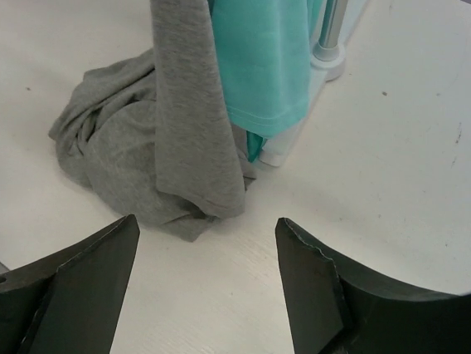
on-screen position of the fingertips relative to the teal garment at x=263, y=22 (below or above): below
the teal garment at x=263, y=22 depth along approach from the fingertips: 11 centimetres
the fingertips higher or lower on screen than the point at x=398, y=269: higher
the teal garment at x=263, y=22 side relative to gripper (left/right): right
